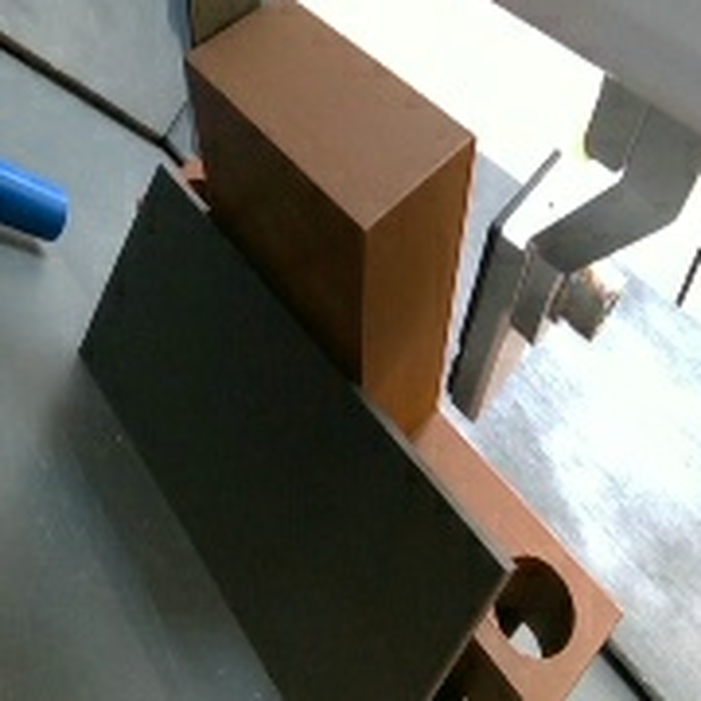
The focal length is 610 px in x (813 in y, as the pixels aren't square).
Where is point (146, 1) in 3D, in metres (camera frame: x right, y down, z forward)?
(-0.164, -0.211, 0.479)

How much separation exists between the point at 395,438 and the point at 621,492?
0.28m

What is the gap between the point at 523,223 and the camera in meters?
0.14

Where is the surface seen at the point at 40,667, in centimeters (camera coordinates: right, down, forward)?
(-5.0, 3.8, 9.3)

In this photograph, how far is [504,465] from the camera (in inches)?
14.16

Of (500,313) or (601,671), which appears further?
(601,671)

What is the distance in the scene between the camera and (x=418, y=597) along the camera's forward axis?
119 millimetres

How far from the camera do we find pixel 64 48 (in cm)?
40.9

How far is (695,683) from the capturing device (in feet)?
1.00

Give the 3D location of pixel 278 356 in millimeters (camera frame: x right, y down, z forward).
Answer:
(-17, 1, 140)

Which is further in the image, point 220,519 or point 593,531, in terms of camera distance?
point 593,531

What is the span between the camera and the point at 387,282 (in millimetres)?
122

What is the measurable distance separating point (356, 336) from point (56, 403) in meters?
0.08

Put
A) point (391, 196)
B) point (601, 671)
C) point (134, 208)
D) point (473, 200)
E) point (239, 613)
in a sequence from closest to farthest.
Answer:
point (391, 196) < point (239, 613) < point (601, 671) < point (134, 208) < point (473, 200)

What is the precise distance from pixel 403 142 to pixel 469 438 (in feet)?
0.87

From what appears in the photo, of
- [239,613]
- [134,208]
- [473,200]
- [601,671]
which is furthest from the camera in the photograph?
[473,200]

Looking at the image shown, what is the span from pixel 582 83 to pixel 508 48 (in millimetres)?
81

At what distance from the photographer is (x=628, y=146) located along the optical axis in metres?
0.12

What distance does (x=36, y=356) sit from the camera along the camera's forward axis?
0.513 ft

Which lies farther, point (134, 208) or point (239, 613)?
point (134, 208)

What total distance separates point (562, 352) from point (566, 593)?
271 mm

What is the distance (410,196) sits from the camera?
4.51 inches

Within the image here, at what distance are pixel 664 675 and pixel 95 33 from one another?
46.6 centimetres
